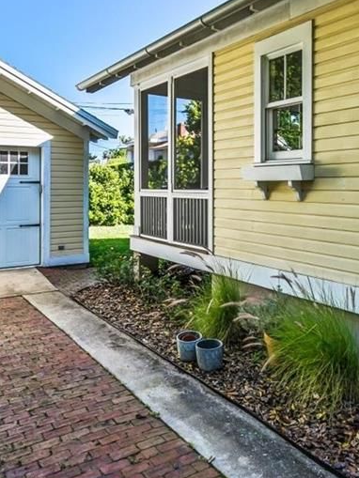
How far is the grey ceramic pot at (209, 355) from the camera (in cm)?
404.7
